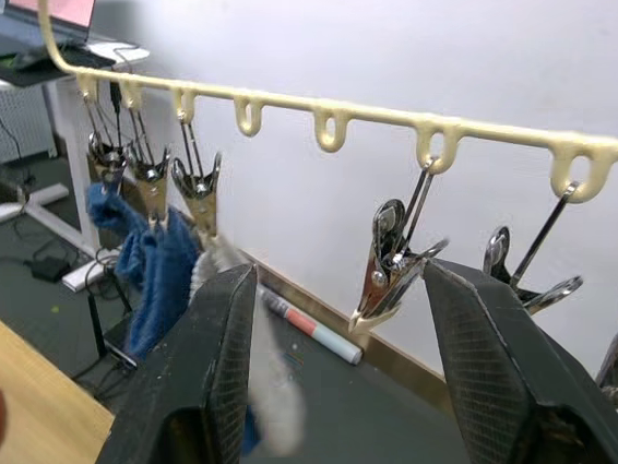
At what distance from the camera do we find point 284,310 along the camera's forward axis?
3.968 feet

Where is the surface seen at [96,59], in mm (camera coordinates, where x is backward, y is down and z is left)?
(-1024, -423, 521)

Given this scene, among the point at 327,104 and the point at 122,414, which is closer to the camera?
the point at 122,414

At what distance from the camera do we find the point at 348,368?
3.692ft

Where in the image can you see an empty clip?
[391,263]

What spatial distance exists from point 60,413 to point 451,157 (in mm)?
315

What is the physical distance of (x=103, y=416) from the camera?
303 millimetres

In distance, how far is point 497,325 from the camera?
0.070 m

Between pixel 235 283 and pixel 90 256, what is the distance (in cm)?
135.1

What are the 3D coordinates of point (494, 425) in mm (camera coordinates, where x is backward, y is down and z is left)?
(-69, 31, -30)

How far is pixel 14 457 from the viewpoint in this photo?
0.275 metres

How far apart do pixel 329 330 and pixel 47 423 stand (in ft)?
3.012

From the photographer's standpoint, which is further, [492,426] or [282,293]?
[282,293]

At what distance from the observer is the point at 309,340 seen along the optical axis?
1179 millimetres

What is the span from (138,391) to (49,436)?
0.970 feet

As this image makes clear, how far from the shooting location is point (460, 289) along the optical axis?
85 millimetres

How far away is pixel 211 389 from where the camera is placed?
0.062m

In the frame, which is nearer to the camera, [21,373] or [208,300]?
[208,300]
